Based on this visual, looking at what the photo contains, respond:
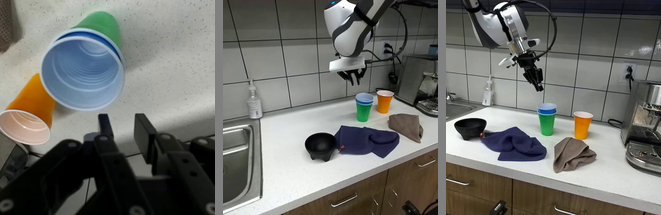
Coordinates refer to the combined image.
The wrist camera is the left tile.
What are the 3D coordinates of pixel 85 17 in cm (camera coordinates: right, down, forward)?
(-3.3, -13.2, 32.1)

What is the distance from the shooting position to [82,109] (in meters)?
0.29

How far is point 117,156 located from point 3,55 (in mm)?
376

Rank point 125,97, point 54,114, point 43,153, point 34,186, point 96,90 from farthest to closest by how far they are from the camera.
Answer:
point 43,153
point 54,114
point 125,97
point 96,90
point 34,186

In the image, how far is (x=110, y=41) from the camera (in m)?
0.23

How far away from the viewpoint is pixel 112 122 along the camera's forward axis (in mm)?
503

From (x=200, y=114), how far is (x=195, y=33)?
0.18 metres

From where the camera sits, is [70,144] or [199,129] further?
[199,129]

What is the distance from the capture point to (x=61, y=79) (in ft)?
0.89

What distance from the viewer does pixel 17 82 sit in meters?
0.45

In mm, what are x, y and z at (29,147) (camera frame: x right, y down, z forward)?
(-234, 120, 634)

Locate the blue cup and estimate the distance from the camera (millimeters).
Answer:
[82, 73], 296 millimeters

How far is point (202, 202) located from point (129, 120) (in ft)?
1.35

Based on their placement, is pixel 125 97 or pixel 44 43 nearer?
pixel 44 43

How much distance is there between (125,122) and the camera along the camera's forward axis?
49.6 centimetres

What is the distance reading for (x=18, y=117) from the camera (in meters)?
0.36

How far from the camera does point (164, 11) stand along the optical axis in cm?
32.1

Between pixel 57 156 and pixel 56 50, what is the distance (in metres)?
0.16
